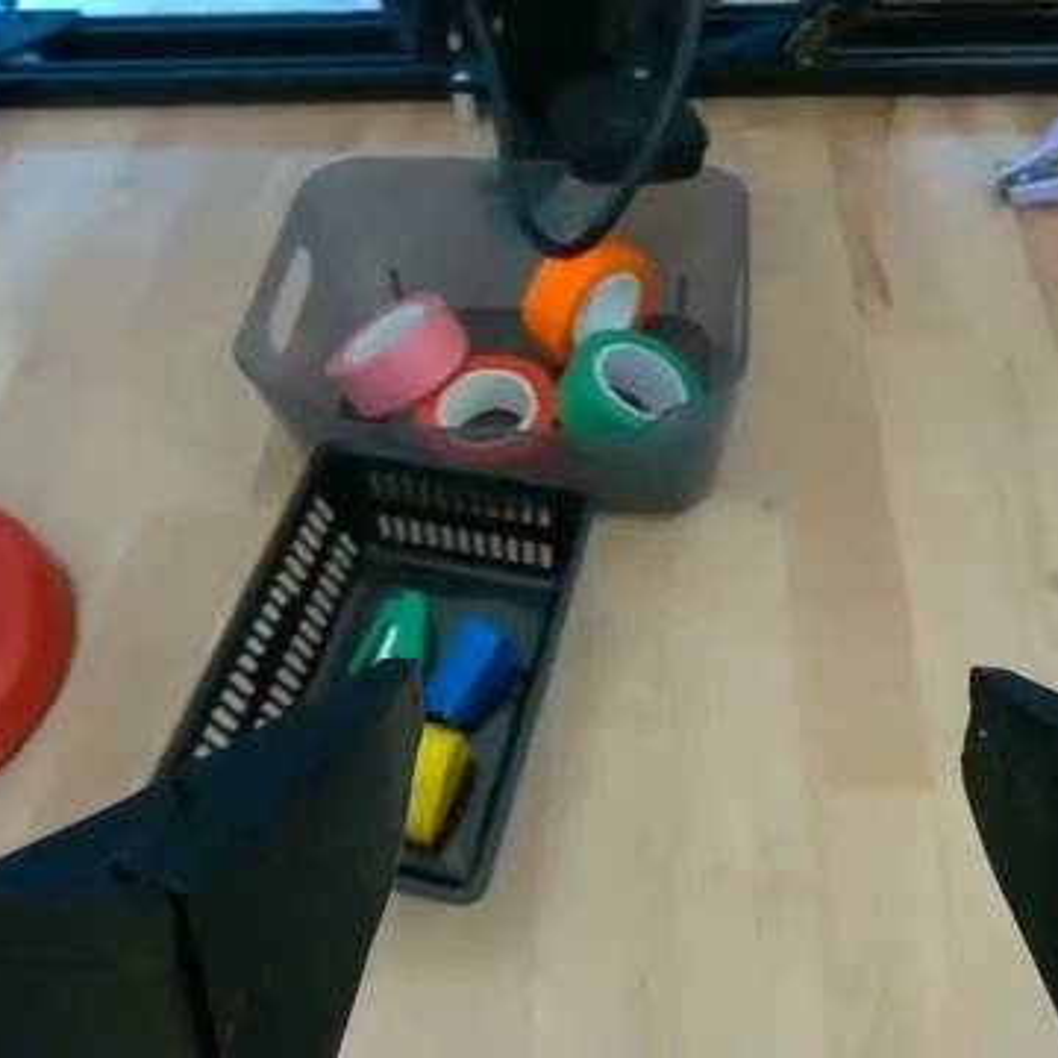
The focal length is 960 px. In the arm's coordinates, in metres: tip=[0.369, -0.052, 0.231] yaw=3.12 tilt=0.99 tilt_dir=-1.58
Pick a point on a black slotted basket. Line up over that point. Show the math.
Black slotted basket: pixel (395, 527)
Going straight down, the gripper lands at: (641, 1050)
Error right in the image ≈ -0.097 m
Error up in the image ≈ 0.188 m
Image right, in the arm's axes = (cos(yaw), sin(yaw)) = (cos(3.12), sin(3.12)) = (-1.000, 0.022)
Image up, in the arm's axes = (-sin(yaw), cos(yaw)) = (-0.022, -1.000)
Move = error right × image right + error up × image up = -0.097 × (-1.000, 0.022) + 0.188 × (-0.022, -1.000) = (0.093, -0.190) m
New position = tip + move = (0.369, -0.052) + (0.093, -0.190) = (0.462, -0.242) m
Distance to move = √(0.093² + (-0.190)²) = 0.212 m
Already lined up (within 0.02 m)? 0.212 ≥ 0.02, so no
